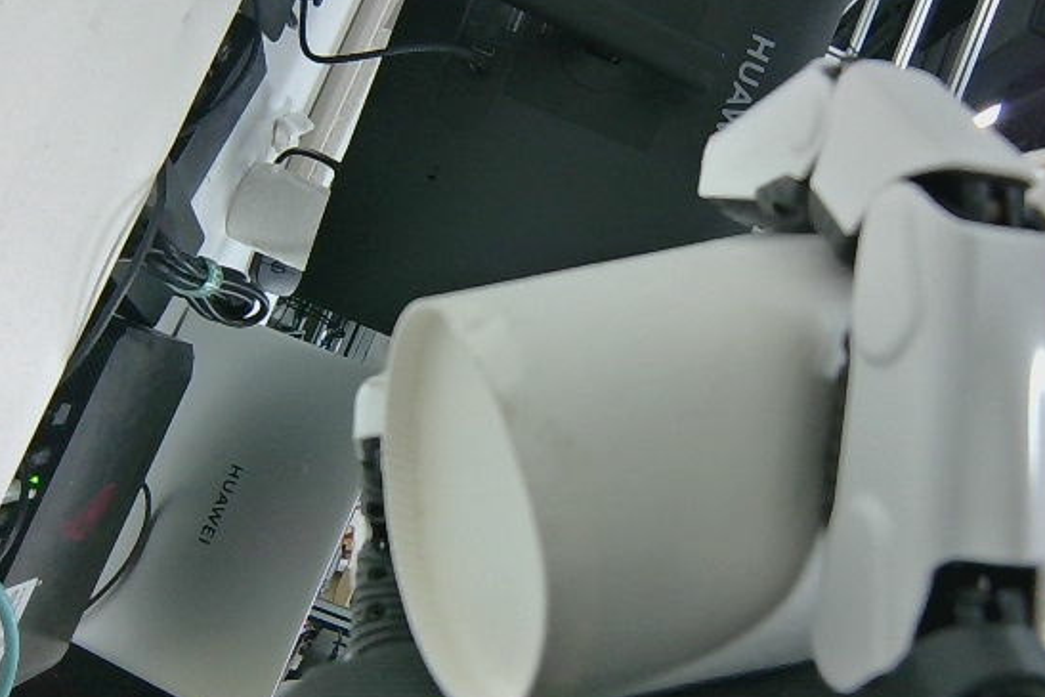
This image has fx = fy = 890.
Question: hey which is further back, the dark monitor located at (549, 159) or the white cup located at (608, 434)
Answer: dark monitor

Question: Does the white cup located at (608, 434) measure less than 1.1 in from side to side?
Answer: no

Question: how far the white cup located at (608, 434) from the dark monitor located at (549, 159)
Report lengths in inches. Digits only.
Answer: 24.0

